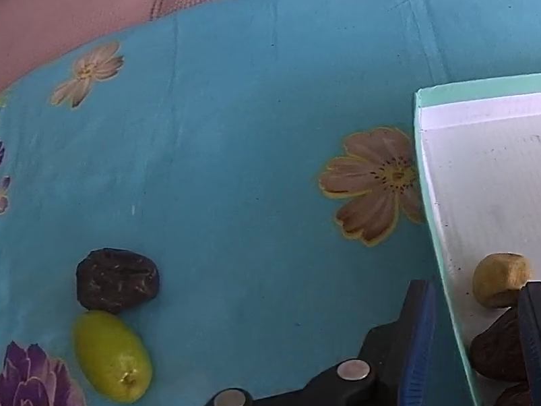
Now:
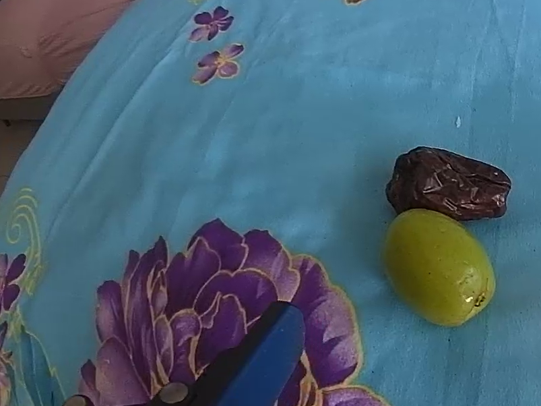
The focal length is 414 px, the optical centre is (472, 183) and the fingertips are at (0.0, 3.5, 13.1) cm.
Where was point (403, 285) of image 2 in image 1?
[90, 376]
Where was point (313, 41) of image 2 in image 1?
[48, 159]
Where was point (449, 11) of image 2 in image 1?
[136, 91]
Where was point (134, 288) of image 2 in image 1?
out of view
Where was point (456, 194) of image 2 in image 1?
[108, 291]
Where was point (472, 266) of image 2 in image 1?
[115, 355]
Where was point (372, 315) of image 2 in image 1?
[94, 399]
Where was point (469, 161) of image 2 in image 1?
[123, 254]
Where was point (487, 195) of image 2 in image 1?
[130, 285]
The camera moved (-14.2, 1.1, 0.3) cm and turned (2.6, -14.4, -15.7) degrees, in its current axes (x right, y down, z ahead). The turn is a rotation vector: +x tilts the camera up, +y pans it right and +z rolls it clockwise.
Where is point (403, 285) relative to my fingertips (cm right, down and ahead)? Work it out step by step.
Same point in image 1: (90, 376)
Lens distortion: too large to triangulate
Depth by eye ≈ 15.4 cm
Right of the camera = (x − centre x) × depth ÷ focal length = (403 − 472) × 15.4 ÷ 414 = -2.6 cm
Down from the camera = (y − centre y) × depth ÷ focal length = (285 − 183) × 15.4 ÷ 414 = 3.8 cm
From the fingertips = (right, down, depth) − fingertips = (-2.6, 3.8, 15.4) − (0.0, 3.5, 13.1) = (-2.6, 0.3, 2.3) cm
Would closing now pinch that exact spot? no
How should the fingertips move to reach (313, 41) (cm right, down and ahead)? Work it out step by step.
Same point in image 1: (48, 159)
Lens distortion: too large to triangulate
Depth by eye ≈ 26.1 cm
Right of the camera ≈ -11.0 cm
Down from the camera ≈ -9.9 cm
From the fingertips = (right, down, depth) − fingertips = (-11.0, -9.9, 26.1) − (0.0, 3.5, 13.1) = (-11.0, -13.4, 13.0) cm
Would closing now pinch that exact spot? no
